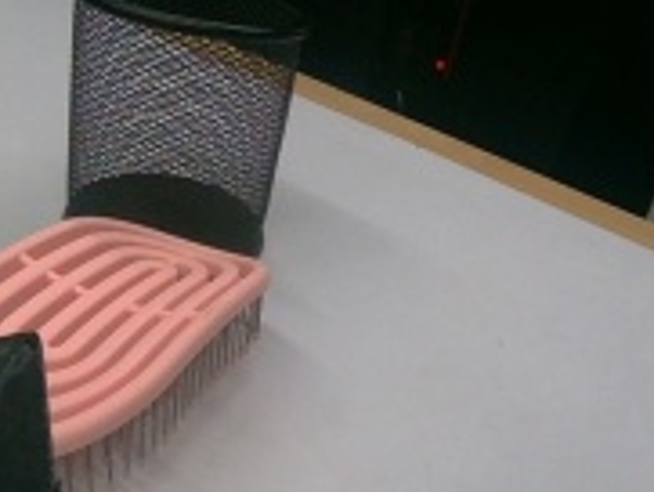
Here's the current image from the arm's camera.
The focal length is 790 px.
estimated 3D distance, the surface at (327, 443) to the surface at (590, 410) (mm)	108
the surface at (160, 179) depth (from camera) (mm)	282
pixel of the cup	(171, 103)
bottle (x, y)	Not in frame.
